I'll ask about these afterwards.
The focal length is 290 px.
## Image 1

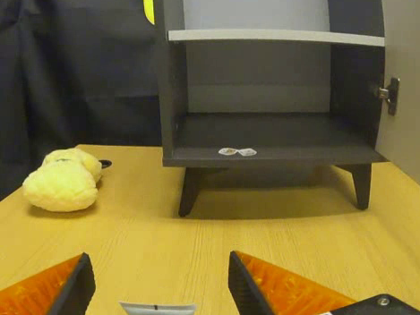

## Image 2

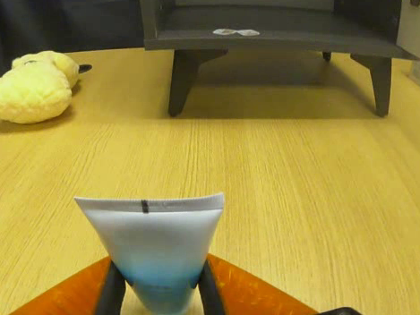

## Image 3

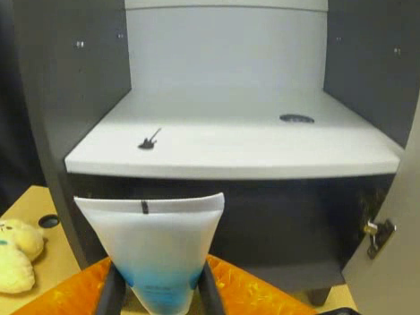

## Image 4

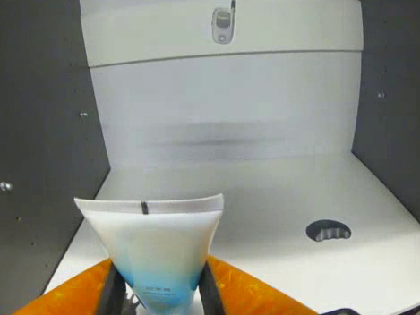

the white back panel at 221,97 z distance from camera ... 0.335m.
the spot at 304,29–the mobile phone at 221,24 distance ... 0.098m.
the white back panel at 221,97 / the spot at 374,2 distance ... 0.230m.
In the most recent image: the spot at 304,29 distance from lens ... 0.298m.
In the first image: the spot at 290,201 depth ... 0.460m.
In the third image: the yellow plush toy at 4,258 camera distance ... 0.342m.
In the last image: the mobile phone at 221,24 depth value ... 0.293m.
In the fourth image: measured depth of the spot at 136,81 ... 0.319m.
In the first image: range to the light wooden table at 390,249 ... 0.317m.
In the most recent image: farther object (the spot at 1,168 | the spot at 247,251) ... The spot at 247,251.
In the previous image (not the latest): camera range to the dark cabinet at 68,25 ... 0.225m.
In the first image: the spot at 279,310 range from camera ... 0.097m.
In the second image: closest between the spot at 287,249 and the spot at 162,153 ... The spot at 287,249.
